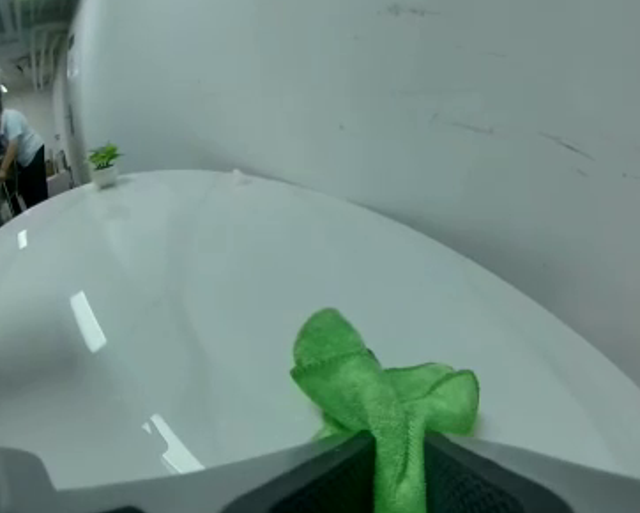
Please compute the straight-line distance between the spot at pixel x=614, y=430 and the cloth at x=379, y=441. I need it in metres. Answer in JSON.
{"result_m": 0.21}
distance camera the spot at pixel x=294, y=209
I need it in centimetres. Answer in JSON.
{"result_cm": 44}
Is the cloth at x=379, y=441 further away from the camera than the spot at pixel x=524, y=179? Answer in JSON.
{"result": false}
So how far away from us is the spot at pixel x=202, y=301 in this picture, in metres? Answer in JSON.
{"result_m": 0.24}
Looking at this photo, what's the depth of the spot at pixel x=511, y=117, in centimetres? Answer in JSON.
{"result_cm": 26}
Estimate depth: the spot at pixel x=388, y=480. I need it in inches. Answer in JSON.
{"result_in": 3}
